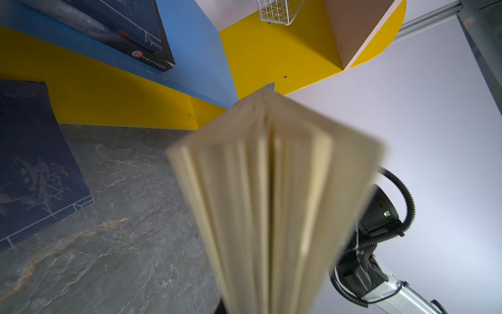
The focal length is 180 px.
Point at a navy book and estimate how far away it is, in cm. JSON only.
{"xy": [44, 191], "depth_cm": 17.5}
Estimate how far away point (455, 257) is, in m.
0.617
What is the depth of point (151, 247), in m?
0.276
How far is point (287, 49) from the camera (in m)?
0.418
